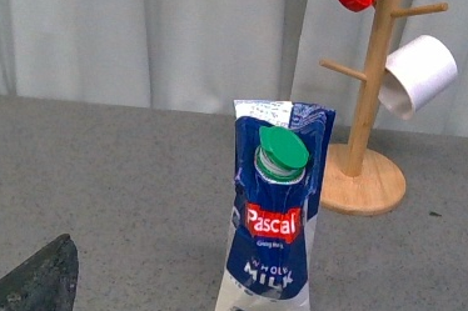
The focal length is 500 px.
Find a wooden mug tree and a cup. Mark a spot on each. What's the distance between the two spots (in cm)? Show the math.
Wooden mug tree: pixel (363, 182), depth ≈ 58.8 cm
Cup: pixel (421, 68), depth ≈ 51.6 cm
Difference across the image ≈ 12.9 cm
Depth difference = 58.8 - 51.6 = 7.2 cm
Straight-line distance = sqrt(difference across the image^2 + depth difference^2) = sqrt(12.9^2 + 7.2^2) = 14.8 cm
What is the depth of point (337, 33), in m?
0.64
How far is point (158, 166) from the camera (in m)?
0.61
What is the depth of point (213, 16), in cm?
65.9
